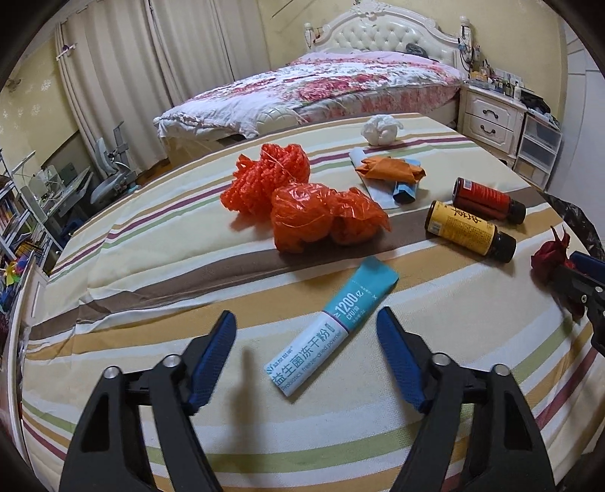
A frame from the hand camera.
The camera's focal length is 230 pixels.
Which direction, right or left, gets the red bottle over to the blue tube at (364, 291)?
Left
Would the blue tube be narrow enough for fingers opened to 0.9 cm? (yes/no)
No
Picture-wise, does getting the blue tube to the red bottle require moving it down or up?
Up
